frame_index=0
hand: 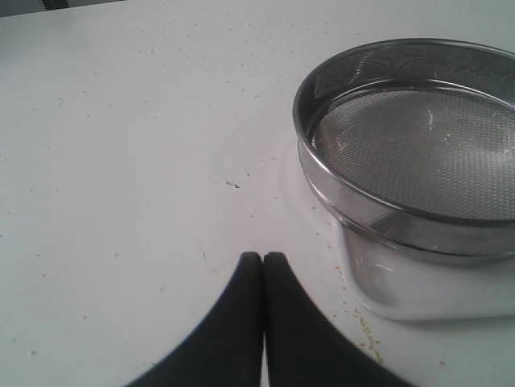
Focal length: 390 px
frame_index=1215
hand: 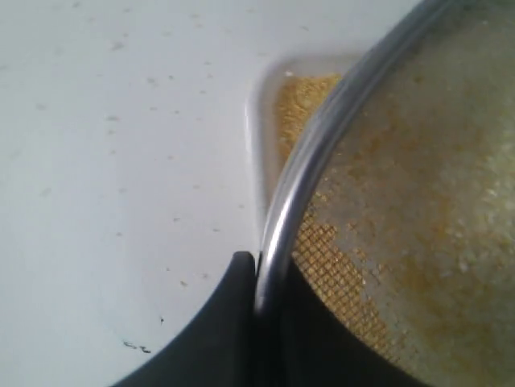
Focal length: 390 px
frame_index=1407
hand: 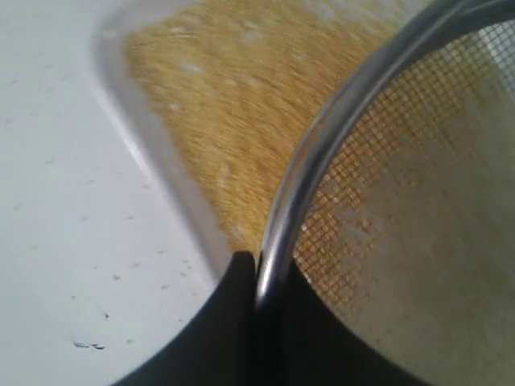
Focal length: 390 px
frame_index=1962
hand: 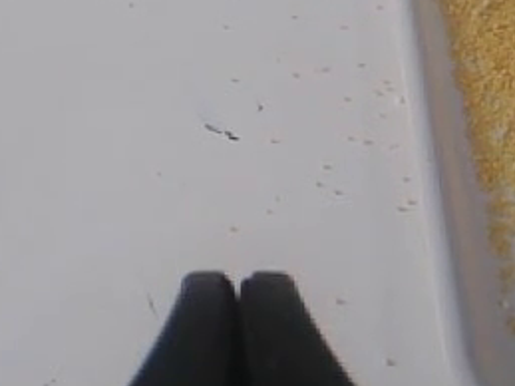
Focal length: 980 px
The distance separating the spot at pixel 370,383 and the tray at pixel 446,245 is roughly 1.9 inches.
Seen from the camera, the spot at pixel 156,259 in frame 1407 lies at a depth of 7.6 inches.
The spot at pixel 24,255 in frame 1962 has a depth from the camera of 12.0 inches.
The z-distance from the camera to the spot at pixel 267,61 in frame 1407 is 7.6 inches.
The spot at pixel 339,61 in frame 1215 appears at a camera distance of 8.2 inches.
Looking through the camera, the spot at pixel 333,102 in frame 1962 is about 13.1 inches away.
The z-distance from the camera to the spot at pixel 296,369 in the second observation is 2.5 inches.
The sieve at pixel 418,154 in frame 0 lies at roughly 12.5 inches from the camera.
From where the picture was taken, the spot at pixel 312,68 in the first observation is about 17.7 inches away.
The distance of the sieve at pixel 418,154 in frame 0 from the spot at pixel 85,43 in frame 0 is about 18.7 inches.
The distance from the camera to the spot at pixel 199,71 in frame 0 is 18.6 inches.
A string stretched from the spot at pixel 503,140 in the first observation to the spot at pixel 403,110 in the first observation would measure 3.1 inches.
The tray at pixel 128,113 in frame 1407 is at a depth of 7.3 inches.
